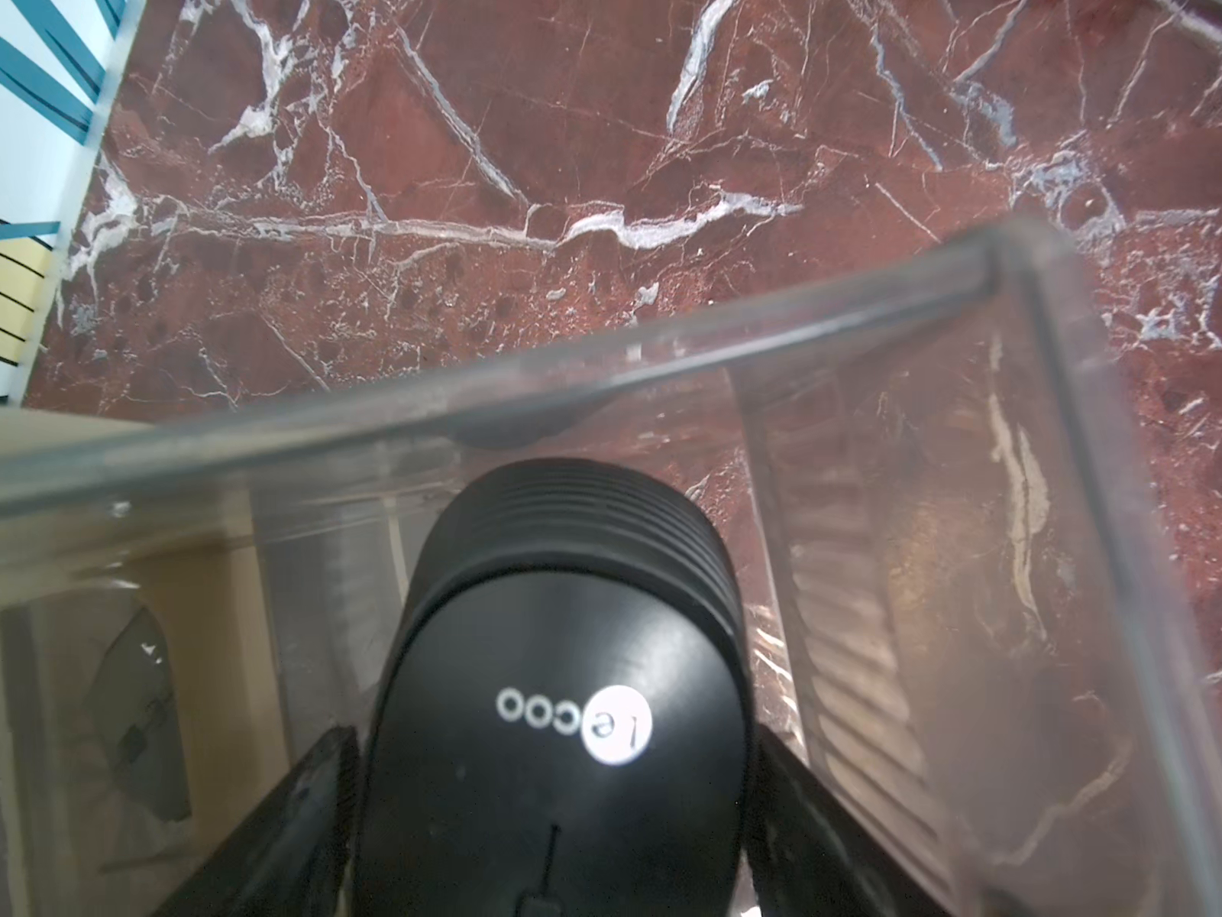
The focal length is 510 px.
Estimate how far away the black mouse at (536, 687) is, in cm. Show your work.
Real size ≈ 5.8 cm
Opposite edges: (379, 687), (751, 687)
Apparent size = 751 − 379 = 372 px
Depth = focal length × real size / apparent size = 510 × 5.8 / 372 = 8.0 cm
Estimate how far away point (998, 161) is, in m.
0.24
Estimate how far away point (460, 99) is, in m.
0.28
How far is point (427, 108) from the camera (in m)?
0.28
